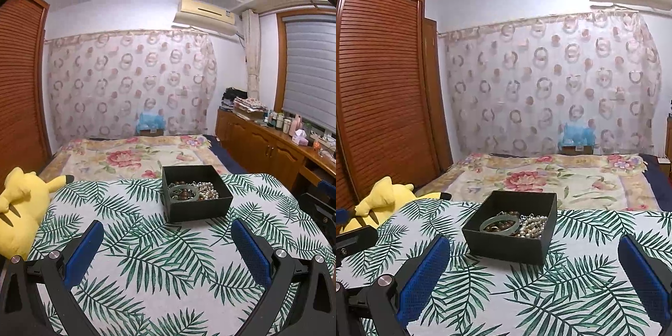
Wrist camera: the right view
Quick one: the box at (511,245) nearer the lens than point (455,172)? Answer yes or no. Yes
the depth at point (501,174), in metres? 1.38 m
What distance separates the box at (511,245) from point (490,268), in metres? 0.06 m
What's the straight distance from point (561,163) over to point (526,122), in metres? 0.91 m
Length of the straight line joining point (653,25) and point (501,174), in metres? 2.11 m
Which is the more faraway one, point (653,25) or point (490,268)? Point (653,25)
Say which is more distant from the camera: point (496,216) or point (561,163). Point (561,163)
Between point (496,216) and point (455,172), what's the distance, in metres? 1.09 m
